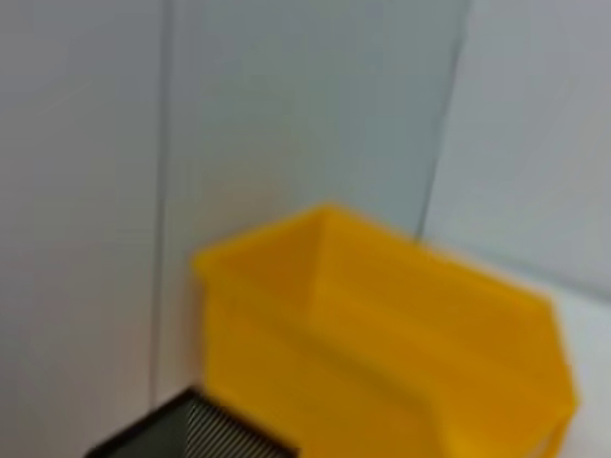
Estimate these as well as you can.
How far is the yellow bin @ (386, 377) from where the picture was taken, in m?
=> It's 0.423 meters away.
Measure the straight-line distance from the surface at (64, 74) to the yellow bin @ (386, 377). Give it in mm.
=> My estimate is 226 millimeters.
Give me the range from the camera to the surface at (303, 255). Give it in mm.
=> Estimated at 582 millimeters.
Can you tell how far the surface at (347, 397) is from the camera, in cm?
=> Somewhere near 44.8 centimeters.
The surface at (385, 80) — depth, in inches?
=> The depth is 25.7 inches.
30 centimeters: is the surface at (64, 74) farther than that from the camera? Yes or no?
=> yes
